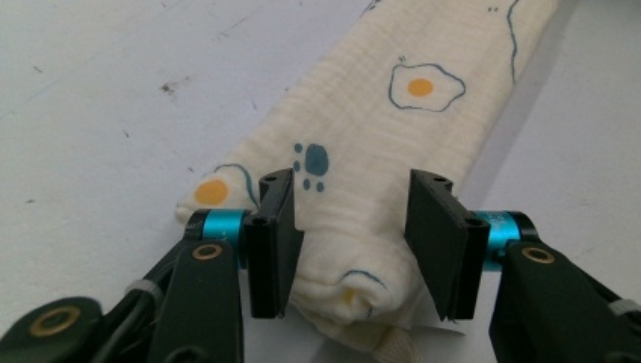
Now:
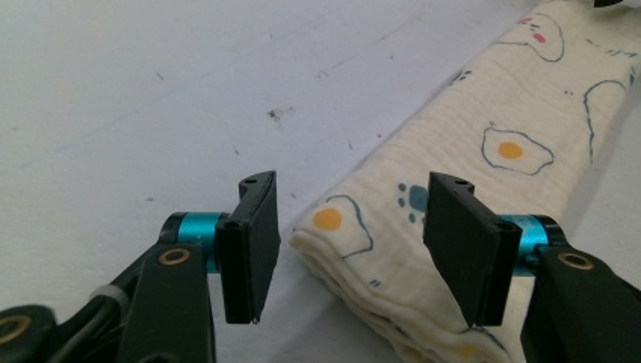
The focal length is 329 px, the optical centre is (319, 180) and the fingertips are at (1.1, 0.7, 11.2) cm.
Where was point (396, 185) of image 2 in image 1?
[292, 145]
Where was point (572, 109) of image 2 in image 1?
[493, 27]
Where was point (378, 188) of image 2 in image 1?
[272, 151]
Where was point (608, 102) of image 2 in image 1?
[536, 11]
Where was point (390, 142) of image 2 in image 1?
[288, 94]
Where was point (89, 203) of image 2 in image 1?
out of view
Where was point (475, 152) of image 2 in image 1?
[382, 94]
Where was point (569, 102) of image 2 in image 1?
[491, 19]
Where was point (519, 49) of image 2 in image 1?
out of view
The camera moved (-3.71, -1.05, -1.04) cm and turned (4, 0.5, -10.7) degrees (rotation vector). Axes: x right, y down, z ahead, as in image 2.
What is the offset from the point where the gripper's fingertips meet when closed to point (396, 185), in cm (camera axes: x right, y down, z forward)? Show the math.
Same point in image 1: (292, 145)
Lens distortion: small
With the camera's turn undone = (292, 145) rotated by (-4, -0.5, 10.7) degrees = (294, 163)
Disparity in x = 294 - 396 = -102 px
Pixels from centre = 294 - 319 = -25 px
Depth = (focal length × move right - pixels from centre × move ahead) / disparity = (329 × (-3.71) - (-25) × (-1.04)) / (-102) = (-1220.59 - 26) / (-102) = -1246.59 / (-102) = 12.2 cm
Right of the camera = (x - centre x) × depth / focal length = (396 - 319) × 12.2 / 329 = 2.9 cm
Down from the camera = (y - centre y) × depth / focal length = (185 - 180) × 12.2 / 329 = 0.2 cm
From the fingertips = (right, down, depth) - fingertips = (2.9, 0.2, 12.2) - (1.1, 0.7, 11.2) = (1.8, -0.5, 1.0) cm
If I closed now, would that point be between the fingertips? maybe
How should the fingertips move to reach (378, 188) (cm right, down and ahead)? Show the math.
Same point in image 1: (272, 151)
Lens distortion: small
With the camera's turn undone = (272, 151) rotated by (-4, -0.5, 10.7) degrees = (273, 165)
Disparity in x = 273 - 378 = -105 px
Pixels from centre = 273 - 319 = -46 px
Depth = (focal length × move right - pixels from centre × move ahead) / disparity = (329 × (-3.71) - (-46) × (-1.04)) / (-105) = (-1220.59 - 47.84) / (-105) = -1268.43 / (-105) = 12.1 cm
Right of the camera = (x - centre x) × depth / focal length = (378 - 319) × 12.1 / 329 = 2.2 cm
Down from the camera = (y - centre y) × depth / focal length = (188 - 180) × 12.1 / 329 = 0.3 cm
From the fingertips = (right, down, depth) - fingertips = (2.2, 0.3, 12.1) - (1.1, 0.7, 11.2) = (1.1, -0.4, 0.9) cm
If I closed now, would that point be between the fingertips? maybe
